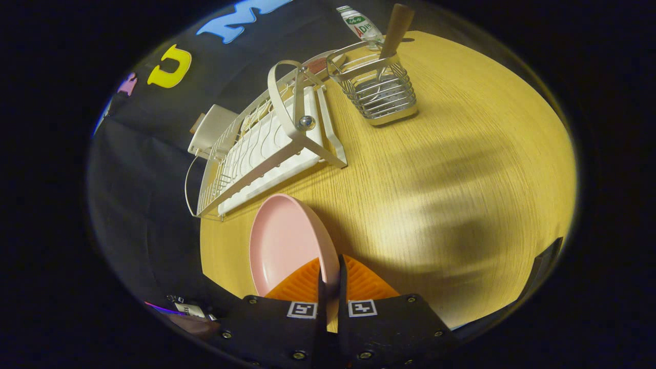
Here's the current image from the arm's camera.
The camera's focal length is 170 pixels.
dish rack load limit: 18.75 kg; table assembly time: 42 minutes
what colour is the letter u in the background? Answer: yellow
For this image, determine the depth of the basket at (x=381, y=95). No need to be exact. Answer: 0.15 m.
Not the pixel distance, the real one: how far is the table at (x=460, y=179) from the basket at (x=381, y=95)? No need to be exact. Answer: 0.13 m.
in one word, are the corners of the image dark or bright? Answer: dark
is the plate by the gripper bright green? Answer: no, it's pink
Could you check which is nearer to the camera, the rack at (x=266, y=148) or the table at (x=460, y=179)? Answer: The table.
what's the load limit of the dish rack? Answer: the dish rack's load limit is 18.75 kg.
